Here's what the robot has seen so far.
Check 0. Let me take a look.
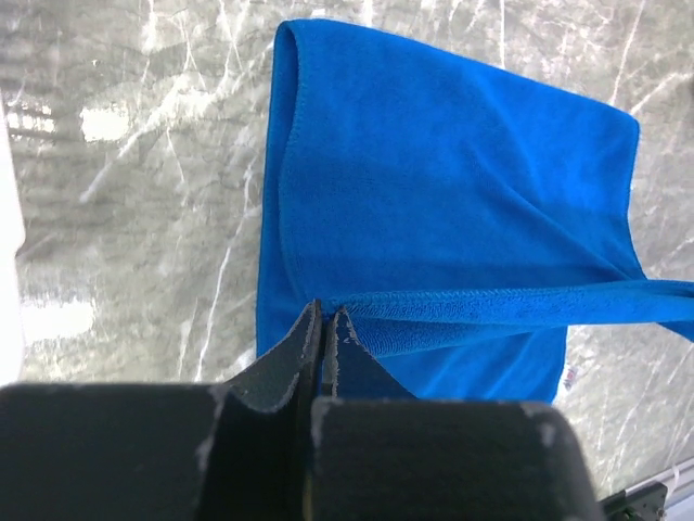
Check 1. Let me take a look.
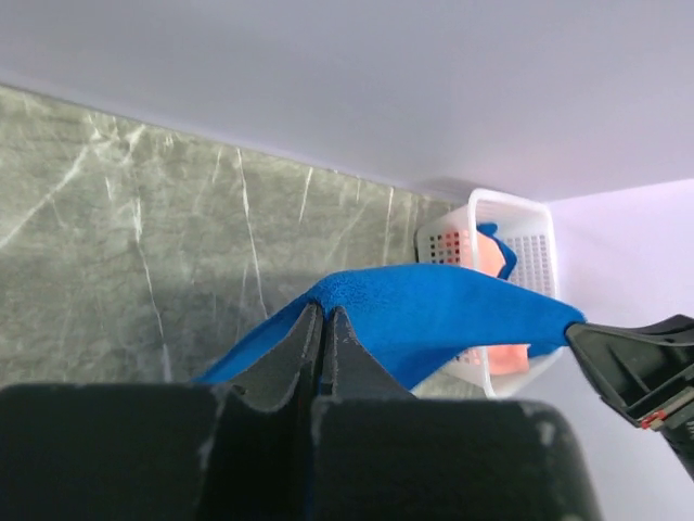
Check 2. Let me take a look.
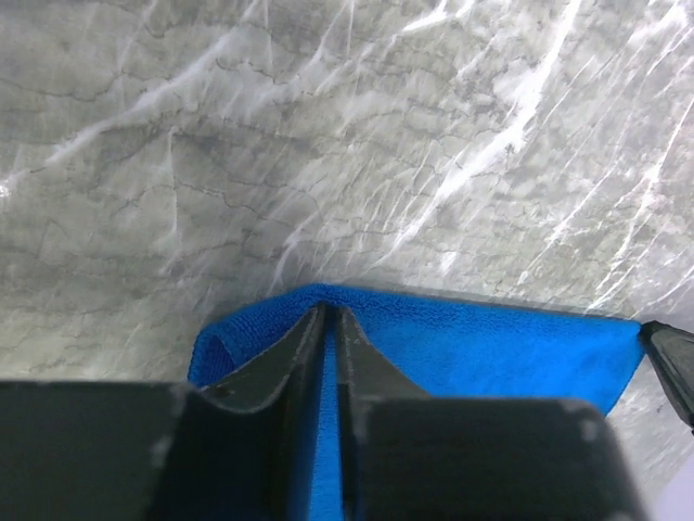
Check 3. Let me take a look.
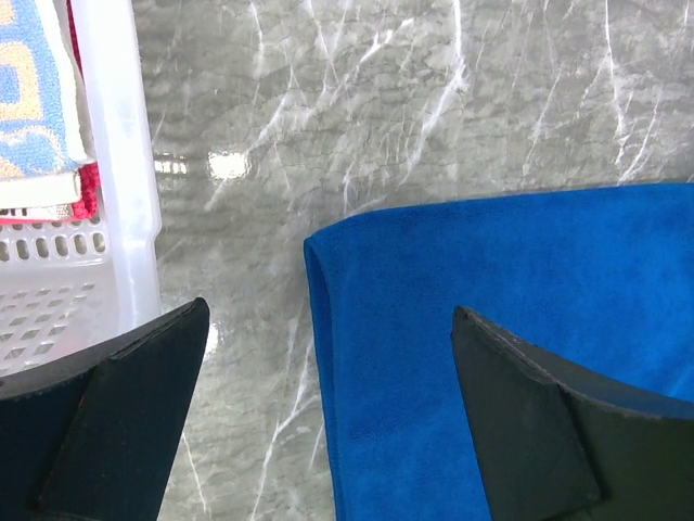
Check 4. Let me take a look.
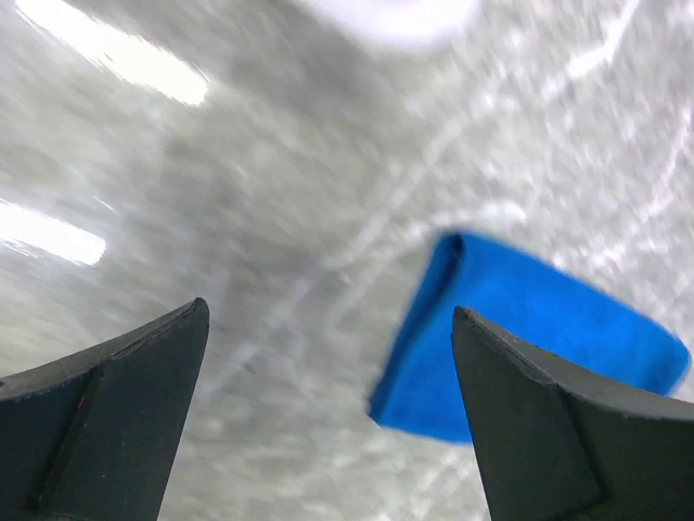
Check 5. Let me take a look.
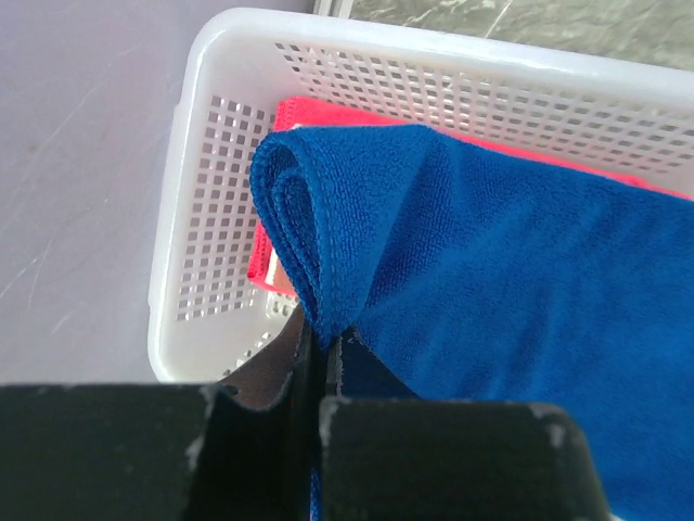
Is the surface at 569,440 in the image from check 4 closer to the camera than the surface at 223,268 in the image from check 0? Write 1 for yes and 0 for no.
1
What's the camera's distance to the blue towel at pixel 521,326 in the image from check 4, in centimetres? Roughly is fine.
32
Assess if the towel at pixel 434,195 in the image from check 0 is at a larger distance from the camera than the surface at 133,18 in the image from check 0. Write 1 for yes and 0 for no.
1
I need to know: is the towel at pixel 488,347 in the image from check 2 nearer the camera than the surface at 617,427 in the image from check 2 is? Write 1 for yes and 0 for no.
1
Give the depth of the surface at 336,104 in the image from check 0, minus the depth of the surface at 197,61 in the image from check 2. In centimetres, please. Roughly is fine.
15
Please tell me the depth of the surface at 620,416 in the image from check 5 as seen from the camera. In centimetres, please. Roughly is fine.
20
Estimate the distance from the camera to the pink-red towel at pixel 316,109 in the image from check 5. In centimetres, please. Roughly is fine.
31
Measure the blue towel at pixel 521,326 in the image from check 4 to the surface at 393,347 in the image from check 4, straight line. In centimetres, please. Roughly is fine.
11
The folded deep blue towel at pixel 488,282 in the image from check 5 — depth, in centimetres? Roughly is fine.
19
